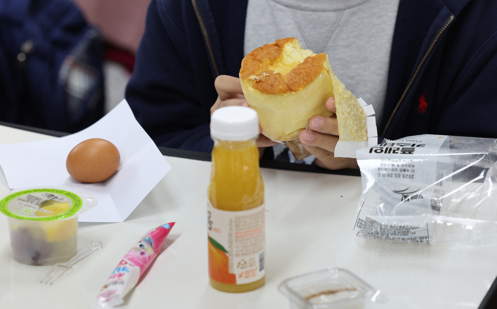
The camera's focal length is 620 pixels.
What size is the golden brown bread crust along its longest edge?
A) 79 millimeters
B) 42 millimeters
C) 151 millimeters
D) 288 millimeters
A
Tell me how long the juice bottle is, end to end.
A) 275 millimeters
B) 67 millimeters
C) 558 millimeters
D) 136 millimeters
D
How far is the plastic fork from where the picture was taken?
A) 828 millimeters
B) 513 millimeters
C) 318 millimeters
B
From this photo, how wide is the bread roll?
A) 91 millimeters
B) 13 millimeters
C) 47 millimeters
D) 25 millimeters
A
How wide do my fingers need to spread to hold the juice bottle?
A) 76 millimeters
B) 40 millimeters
B
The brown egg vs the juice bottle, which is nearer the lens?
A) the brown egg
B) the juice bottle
B
